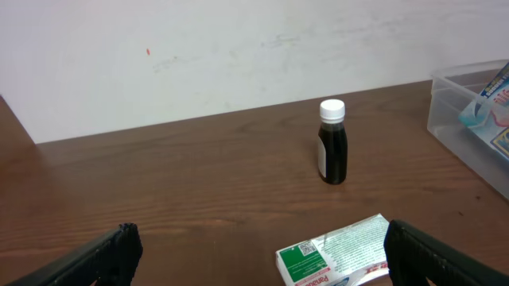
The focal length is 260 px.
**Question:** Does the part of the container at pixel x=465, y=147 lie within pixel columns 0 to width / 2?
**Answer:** no

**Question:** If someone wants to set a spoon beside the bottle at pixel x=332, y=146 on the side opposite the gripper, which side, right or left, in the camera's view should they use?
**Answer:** right

